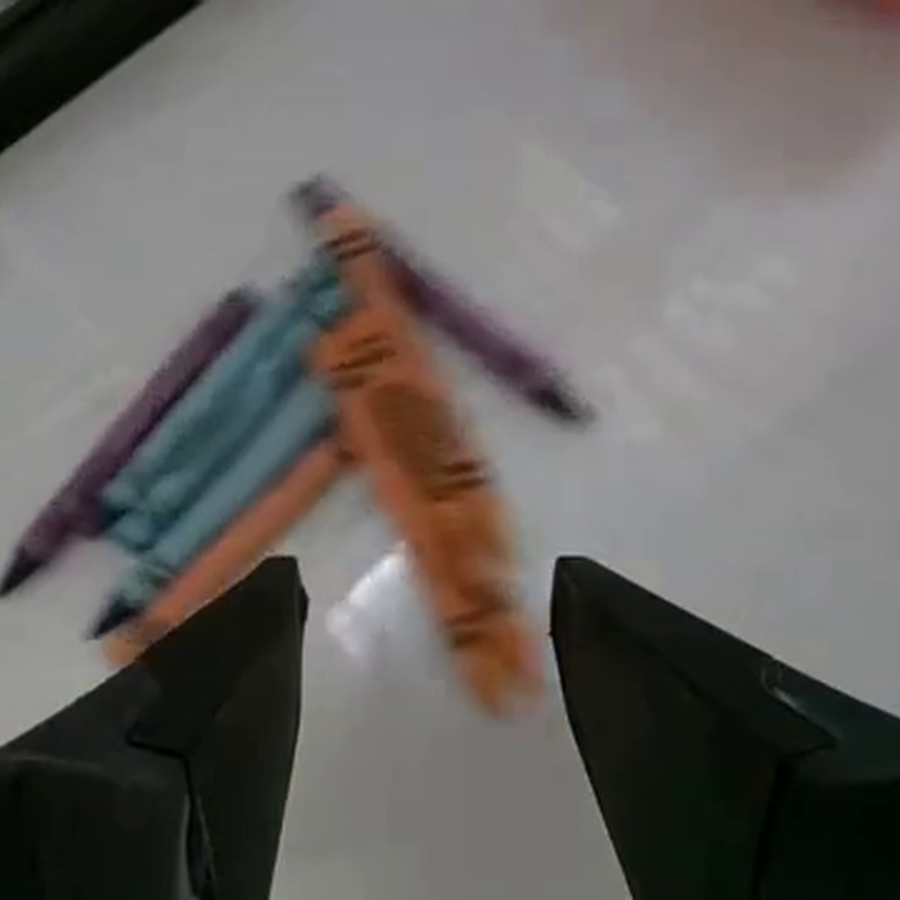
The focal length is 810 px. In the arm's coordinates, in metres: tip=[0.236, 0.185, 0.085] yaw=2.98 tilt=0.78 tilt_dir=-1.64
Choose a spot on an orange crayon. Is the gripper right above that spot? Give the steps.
Orange crayon: at (403, 433)
Where the gripper would land: (433, 680)
Gap right in the picture ≈ -0.004 m
Gap up in the picture ≈ 0.052 m
Picture right, in the arm's axes = (cos(yaw), sin(yaw)) = (cos(2.98), sin(2.98)) = (-0.987, 0.161)
Picture up, in the arm's axes = (-sin(yaw), cos(yaw)) = (-0.161, -0.987)
Move = gap right × picture right + gap up × picture up = -0.004 × (-0.987, 0.161) + 0.052 × (-0.161, -0.987) = (-0.004, -0.052) m
Goal = tip + move = (0.236, 0.185) + (-0.004, -0.052) = (0.232, 0.133) m
Distance to move = √((-0.004)² + (-0.052)²) = 0.052 m
Lined up (within 0.02 m)? 0.052 ≥ 0.02, so no
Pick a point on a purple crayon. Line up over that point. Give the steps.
Purple crayon: at (76, 516)
Where the gripper would land: (433, 680)
Gap right in the picture ≈ -0.080 m
Gap up in the picture ≈ 0.039 m
Picture right, in the arm's axes = (cos(yaw), sin(yaw)) = (cos(2.98), sin(2.98)) = (-0.987, 0.161)
Picture up, in the arm's axes = (-sin(yaw), cos(yaw)) = (-0.161, -0.987)
Move = gap right × picture right + gap up × picture up = -0.080 × (-0.987, 0.161) + 0.039 × (-0.161, -0.987) = (0.073, -0.051) m
Goal = tip + move = (0.236, 0.185) + (0.073, -0.051) = (0.309, 0.134) m
Distance to move = √(0.073² + (-0.051)²) = 0.089 m
Already lined up (within 0.02 m)? 0.089 ≥ 0.02, so no
